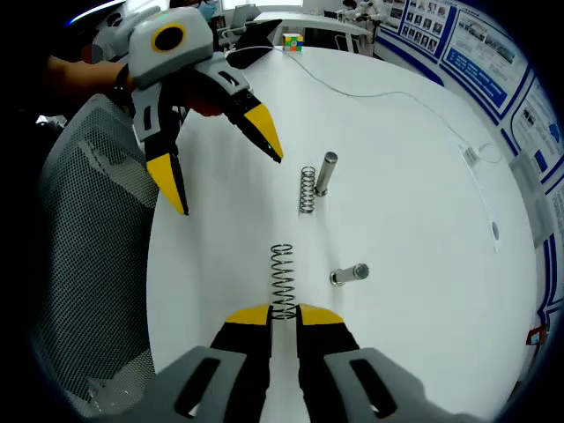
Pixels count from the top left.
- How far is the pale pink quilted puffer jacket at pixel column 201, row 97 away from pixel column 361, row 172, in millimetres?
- I can't find the pale pink quilted puffer jacket in this picture.
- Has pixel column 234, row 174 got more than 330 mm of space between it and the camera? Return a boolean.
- False
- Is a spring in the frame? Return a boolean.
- True
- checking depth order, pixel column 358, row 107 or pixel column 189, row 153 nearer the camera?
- Pixel column 189, row 153.
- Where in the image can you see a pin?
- column 352, row 274
